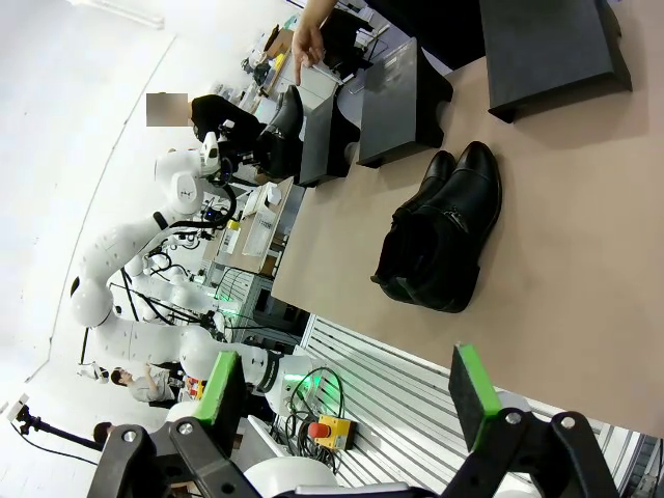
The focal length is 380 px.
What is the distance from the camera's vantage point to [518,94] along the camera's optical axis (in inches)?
17.28

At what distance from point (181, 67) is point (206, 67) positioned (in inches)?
14.59

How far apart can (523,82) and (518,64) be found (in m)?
0.03

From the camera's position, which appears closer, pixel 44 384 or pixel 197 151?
pixel 197 151

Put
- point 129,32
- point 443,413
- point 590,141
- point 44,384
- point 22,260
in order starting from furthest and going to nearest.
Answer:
point 129,32
point 22,260
point 44,384
point 443,413
point 590,141

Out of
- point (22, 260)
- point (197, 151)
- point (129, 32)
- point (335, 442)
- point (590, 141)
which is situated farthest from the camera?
point (129, 32)

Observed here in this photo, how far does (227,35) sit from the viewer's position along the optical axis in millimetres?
4631

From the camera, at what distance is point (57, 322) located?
3868 millimetres

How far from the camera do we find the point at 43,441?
236.6 centimetres

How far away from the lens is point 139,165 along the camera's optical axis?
429.6cm

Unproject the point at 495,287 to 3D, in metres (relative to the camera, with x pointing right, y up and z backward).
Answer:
(0.215, -0.042, -0.466)

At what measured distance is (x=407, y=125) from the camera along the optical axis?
0.68 metres

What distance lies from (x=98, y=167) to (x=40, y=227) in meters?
1.09

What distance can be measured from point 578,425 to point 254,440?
1233 millimetres

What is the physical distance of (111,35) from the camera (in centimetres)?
401.2

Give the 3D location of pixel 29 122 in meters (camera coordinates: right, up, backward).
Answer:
(-4.035, 1.774, -3.605)

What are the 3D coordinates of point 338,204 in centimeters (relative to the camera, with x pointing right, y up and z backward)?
(1.6, 14.0, -101.7)

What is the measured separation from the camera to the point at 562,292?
37.4cm

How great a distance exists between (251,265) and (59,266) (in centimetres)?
335.5

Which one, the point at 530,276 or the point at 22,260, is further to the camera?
the point at 22,260

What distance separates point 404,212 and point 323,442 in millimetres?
572

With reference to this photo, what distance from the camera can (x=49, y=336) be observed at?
3823mm

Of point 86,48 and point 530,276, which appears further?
point 86,48
